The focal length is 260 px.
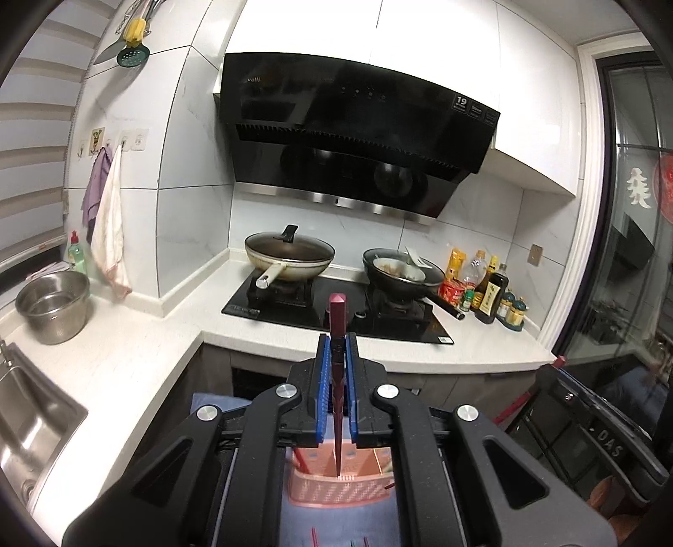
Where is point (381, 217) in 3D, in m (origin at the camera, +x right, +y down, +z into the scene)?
(0.198, -0.250, 1.130)

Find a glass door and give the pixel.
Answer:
[631,253]

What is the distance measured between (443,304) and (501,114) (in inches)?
26.52

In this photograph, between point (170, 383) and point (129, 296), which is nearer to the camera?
point (170, 383)

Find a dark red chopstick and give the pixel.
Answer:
[337, 320]

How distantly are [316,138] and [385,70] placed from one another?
13.36 inches

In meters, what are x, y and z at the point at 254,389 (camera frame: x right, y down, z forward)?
(-0.256, 0.359, 0.711)

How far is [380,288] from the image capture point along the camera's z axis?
36.31 inches

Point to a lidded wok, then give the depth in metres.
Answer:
(290, 257), 0.814 metres

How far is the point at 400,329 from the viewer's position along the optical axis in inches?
32.72

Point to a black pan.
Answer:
(402, 272)

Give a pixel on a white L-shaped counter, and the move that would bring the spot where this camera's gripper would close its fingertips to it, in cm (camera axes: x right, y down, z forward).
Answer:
(139, 370), offset (-42.9, 17.7, 27.9)

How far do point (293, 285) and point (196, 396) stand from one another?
517 millimetres

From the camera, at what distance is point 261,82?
0.59 m

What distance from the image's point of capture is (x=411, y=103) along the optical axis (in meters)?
0.62

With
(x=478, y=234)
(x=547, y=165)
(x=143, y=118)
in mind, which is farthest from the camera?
(x=478, y=234)

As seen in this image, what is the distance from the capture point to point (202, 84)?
20.64 inches

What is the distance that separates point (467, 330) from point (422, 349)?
0.31 meters

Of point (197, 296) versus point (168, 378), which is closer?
point (168, 378)

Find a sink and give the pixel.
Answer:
(30, 421)

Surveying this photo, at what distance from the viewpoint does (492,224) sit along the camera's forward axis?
115.5cm

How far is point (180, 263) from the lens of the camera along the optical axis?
701 millimetres

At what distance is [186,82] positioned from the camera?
1.459ft
